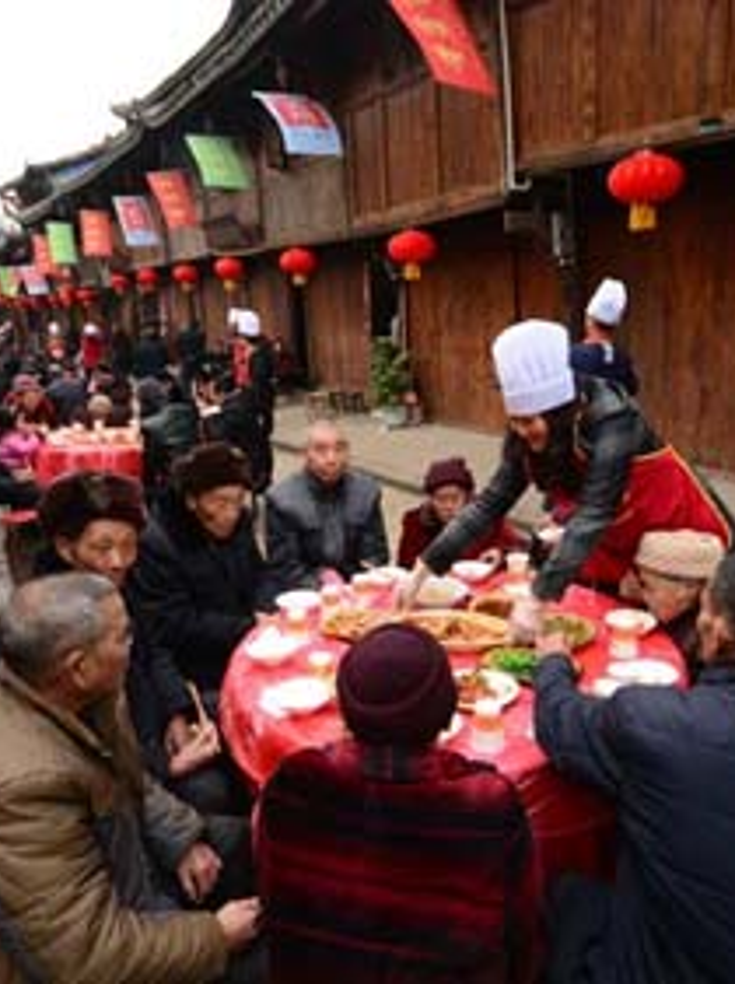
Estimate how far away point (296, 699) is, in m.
2.835
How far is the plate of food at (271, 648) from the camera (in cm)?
326.8
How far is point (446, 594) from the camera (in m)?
3.792
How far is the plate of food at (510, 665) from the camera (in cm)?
302.7
